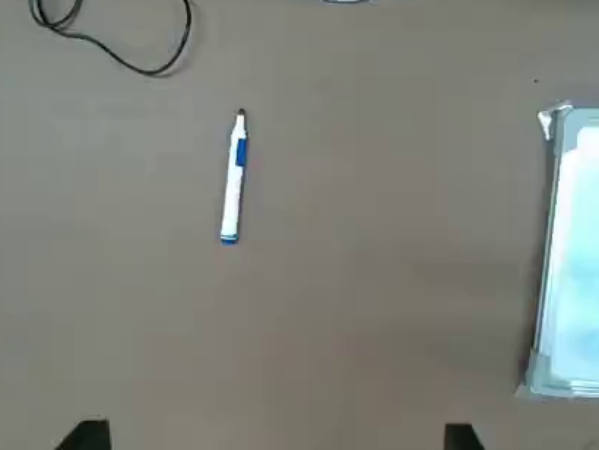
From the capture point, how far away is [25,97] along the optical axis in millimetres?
587

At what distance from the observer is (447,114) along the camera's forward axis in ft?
1.89

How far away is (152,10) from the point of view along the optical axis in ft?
1.89

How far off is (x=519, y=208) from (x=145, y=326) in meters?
0.41

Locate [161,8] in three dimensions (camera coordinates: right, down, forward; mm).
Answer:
(-138, -217, 577)

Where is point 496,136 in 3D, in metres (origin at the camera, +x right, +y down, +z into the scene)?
(0.200, -0.090, 0.575)

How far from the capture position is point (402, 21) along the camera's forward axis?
57.0cm

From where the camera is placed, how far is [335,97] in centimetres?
57.7

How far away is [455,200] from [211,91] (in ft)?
0.89

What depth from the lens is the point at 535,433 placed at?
593mm

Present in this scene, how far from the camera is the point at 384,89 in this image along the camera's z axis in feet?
1.89

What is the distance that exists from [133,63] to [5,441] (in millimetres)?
429

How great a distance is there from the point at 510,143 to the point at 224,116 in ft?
0.96

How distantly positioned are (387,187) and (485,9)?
201mm

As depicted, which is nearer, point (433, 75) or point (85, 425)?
point (85, 425)

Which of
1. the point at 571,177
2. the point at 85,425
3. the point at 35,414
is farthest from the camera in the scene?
the point at 35,414

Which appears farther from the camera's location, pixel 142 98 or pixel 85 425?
pixel 142 98

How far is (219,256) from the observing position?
591 millimetres

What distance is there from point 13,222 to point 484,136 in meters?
0.49

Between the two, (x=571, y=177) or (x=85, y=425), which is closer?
(x=85, y=425)

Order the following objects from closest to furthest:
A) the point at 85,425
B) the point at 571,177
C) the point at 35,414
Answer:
the point at 85,425
the point at 571,177
the point at 35,414

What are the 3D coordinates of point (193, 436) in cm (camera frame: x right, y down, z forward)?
(-11.4, 22.8, 60.4)

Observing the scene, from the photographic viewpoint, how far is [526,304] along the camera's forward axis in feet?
1.92
